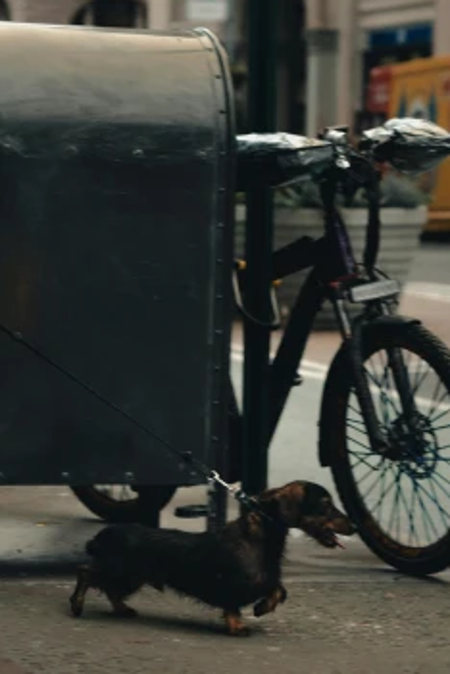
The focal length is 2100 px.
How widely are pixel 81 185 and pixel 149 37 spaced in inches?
21.1

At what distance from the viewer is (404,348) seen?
21.7 ft

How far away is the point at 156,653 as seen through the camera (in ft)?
17.8

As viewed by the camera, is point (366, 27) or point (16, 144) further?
point (366, 27)

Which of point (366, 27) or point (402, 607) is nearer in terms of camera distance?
point (402, 607)

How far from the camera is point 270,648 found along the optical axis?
5.53 meters

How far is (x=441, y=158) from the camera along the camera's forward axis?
22.9ft

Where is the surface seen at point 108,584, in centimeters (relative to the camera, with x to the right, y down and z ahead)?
(-32, 68, 574)

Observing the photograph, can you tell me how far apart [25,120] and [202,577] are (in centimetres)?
145

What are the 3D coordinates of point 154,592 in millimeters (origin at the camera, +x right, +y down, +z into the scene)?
(-212, 772, 6336)

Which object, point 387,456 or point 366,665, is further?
point 387,456

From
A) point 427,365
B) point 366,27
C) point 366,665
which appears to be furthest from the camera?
point 366,27

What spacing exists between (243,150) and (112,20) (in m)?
67.9

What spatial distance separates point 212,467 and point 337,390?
615 millimetres

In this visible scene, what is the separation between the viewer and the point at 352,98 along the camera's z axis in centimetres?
5056

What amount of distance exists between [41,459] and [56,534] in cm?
109

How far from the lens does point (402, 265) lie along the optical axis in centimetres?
1548

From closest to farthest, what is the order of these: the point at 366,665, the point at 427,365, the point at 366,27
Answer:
1. the point at 366,665
2. the point at 427,365
3. the point at 366,27

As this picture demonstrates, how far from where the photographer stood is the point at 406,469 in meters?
6.52

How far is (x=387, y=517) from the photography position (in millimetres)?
6777

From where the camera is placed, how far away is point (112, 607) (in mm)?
5904

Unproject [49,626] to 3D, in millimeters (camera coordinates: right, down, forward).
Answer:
(-476, 786, 5683)

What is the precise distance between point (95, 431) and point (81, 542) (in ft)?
3.09
